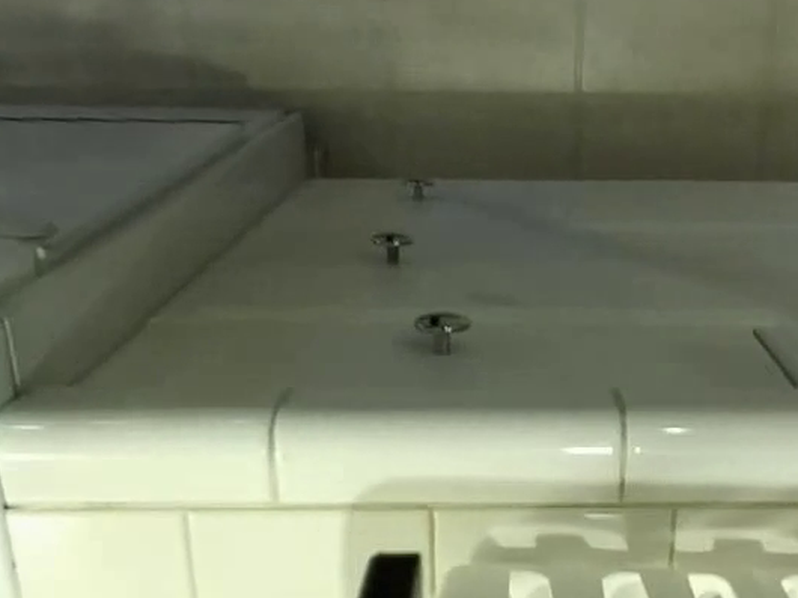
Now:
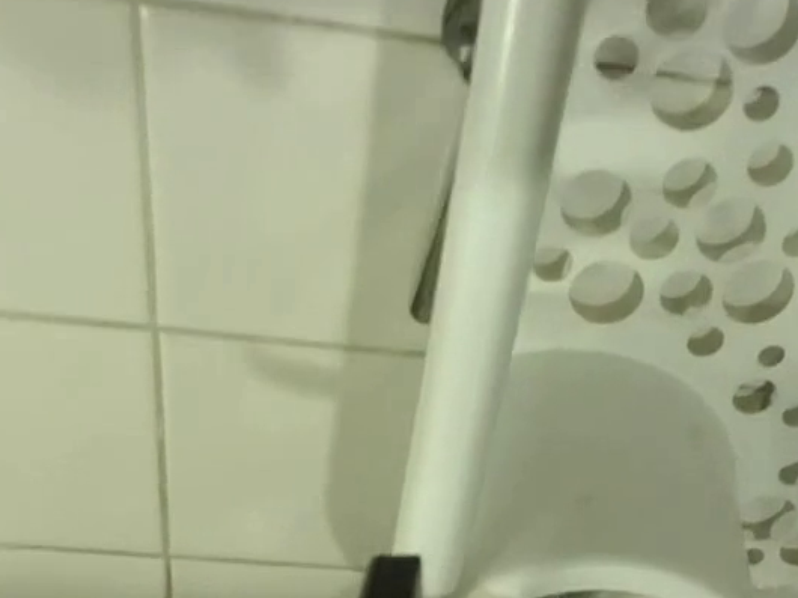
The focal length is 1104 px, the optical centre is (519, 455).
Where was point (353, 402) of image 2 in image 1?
out of view
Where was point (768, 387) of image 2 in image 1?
out of view
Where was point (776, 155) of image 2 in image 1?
out of view
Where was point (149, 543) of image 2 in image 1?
out of view
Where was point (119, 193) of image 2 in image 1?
out of view
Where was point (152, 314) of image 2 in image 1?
out of view
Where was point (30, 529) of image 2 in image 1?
out of view
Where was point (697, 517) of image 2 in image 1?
out of view
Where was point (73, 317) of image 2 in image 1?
out of view
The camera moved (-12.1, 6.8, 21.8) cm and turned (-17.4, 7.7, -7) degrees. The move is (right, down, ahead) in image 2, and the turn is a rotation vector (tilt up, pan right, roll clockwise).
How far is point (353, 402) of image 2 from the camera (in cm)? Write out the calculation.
Match in image 1: out of view, so can't triangulate
Depth by eye ≈ 40.6 cm
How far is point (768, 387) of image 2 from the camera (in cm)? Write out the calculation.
Match in image 1: out of view, so can't triangulate
Depth by eye ≈ 41.3 cm
